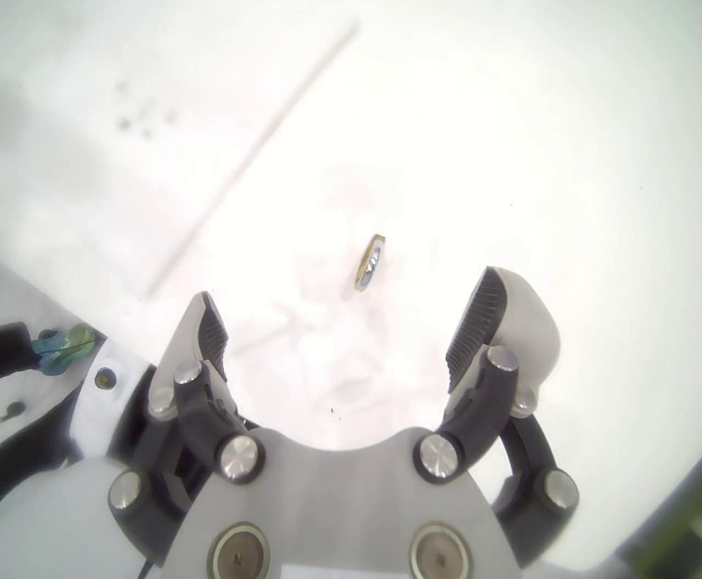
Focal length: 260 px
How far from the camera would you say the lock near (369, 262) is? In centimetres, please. 22.7cm.
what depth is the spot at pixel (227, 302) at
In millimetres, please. 240mm.
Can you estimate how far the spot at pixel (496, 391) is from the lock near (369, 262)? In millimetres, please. 167mm.
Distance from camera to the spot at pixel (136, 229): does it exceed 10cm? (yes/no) Yes.
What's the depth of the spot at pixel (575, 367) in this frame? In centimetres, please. 22.9cm.
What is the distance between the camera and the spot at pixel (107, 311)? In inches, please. 9.7in.
